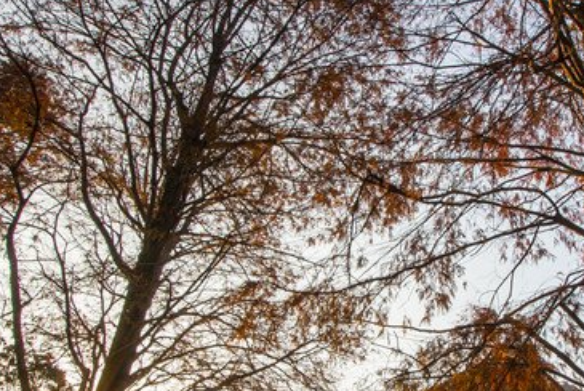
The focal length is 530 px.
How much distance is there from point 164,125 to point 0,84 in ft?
5.74

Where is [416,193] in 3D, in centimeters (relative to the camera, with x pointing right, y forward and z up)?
(123, 501, 2)

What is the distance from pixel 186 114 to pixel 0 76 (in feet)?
6.25

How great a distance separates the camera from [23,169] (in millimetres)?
7192

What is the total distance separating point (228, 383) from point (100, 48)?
4201 mm

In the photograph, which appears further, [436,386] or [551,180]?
[551,180]

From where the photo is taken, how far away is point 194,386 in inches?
270

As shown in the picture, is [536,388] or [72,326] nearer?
[536,388]

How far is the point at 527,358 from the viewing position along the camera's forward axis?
3744 mm

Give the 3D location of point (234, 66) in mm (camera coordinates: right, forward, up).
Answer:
(-639, 7563, 1662)

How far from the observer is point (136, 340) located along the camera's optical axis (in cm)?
581

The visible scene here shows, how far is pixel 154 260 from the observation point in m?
6.22

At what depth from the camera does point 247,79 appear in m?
7.49

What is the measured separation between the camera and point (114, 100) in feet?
22.6

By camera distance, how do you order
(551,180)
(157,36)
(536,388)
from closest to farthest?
(536,388), (551,180), (157,36)

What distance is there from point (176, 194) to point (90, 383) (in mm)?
2206

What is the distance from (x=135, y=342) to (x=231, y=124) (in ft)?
9.13

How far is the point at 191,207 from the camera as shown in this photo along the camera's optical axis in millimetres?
6556

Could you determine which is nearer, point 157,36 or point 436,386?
point 436,386

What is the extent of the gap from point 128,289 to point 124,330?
1.50 feet

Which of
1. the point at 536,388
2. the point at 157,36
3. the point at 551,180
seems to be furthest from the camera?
the point at 157,36

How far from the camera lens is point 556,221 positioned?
4.69 metres

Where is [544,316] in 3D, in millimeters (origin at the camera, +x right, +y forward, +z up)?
(2021, 3874, -960)
